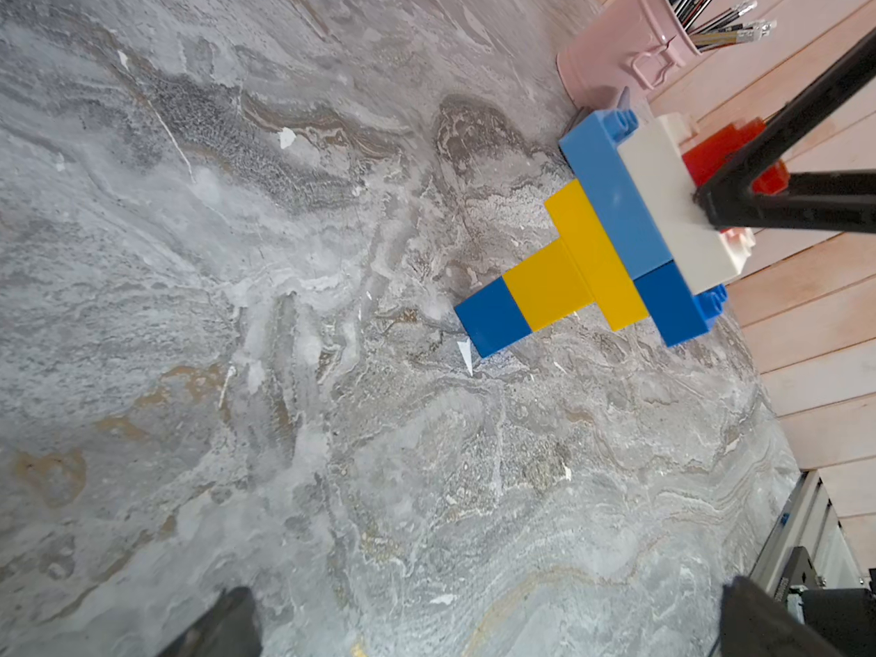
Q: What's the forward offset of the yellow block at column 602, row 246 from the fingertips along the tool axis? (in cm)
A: 12.3
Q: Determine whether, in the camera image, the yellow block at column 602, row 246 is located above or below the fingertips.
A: above
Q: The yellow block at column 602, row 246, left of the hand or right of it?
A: right
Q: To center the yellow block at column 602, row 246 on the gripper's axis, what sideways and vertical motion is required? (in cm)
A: right by 4.6 / up by 3.2
